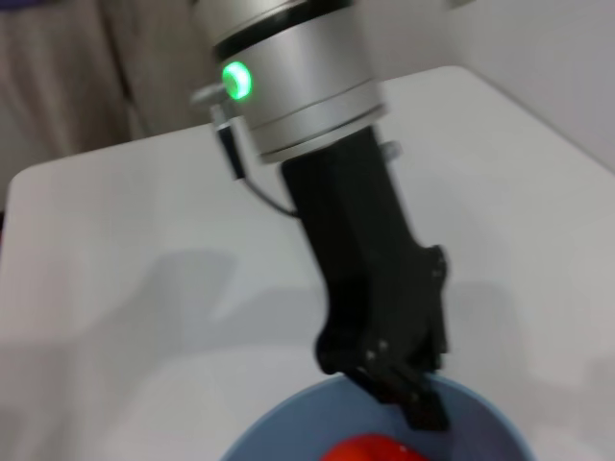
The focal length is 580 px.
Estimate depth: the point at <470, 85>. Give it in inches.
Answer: 28.5
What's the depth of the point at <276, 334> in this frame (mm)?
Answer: 442
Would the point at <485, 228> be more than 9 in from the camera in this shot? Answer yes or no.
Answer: Yes.
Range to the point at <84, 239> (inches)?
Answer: 21.9
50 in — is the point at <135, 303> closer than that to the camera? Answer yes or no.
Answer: Yes.
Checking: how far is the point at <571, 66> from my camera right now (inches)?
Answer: 23.1
